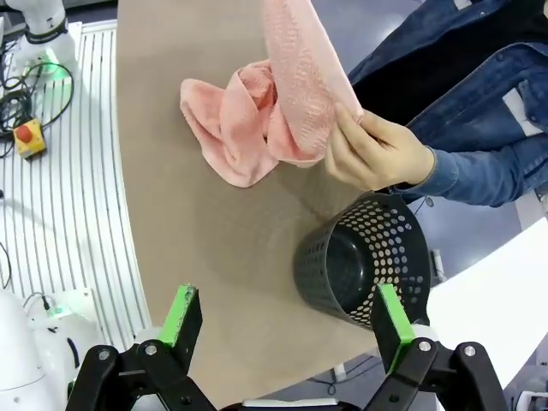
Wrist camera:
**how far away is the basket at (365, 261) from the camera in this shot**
711 millimeters.

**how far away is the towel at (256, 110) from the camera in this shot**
645 millimeters.

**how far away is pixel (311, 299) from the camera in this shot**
596 millimeters.

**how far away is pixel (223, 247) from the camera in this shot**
624 millimeters.

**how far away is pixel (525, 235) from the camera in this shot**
1093 millimeters.

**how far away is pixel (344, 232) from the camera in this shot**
700 millimeters.

